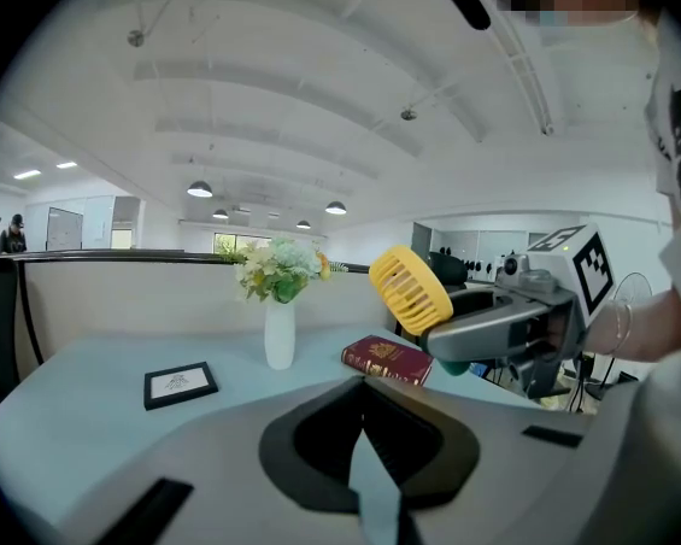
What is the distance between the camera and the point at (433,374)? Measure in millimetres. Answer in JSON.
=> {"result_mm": 422}
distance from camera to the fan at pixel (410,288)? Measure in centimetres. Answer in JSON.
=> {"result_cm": 11.5}
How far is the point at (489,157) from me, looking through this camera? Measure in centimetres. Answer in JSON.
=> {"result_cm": 226.3}
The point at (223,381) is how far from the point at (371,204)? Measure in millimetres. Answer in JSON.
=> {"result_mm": 4867}
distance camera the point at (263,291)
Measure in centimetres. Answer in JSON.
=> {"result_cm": 35.7}
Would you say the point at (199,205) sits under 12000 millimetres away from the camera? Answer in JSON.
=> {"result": true}
